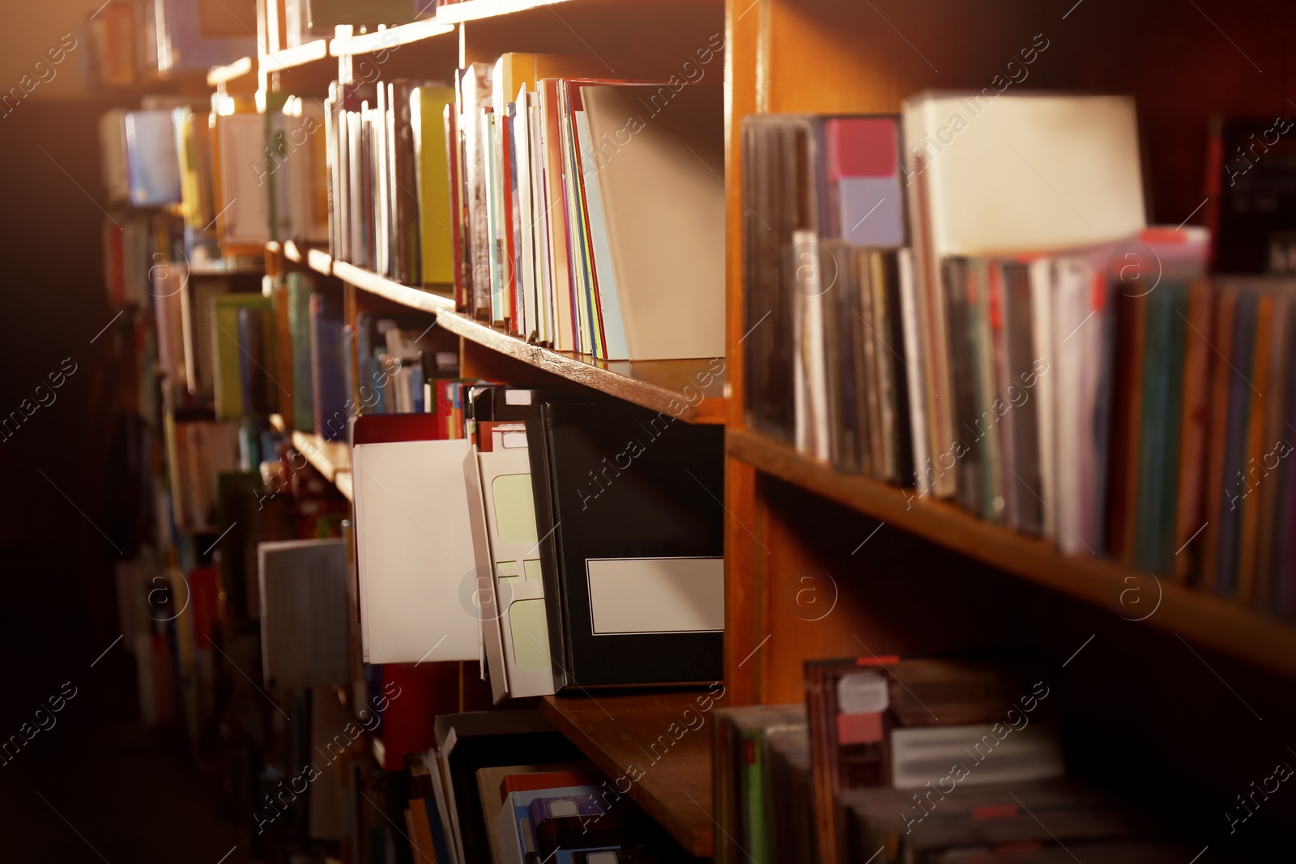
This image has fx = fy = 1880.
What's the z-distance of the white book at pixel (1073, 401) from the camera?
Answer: 1.21 m.
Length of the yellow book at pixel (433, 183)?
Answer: 0.26 m.
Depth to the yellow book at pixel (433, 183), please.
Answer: 2.47 m.
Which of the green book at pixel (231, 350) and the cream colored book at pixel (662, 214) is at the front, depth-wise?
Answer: The cream colored book.
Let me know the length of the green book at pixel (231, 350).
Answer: 0.24 m.
